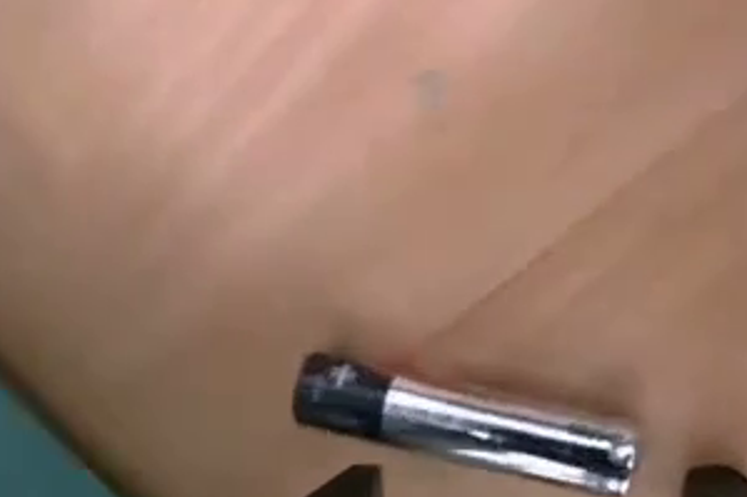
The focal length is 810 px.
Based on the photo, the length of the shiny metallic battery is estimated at 0.04 m.
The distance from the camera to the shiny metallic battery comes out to 0.10 m.
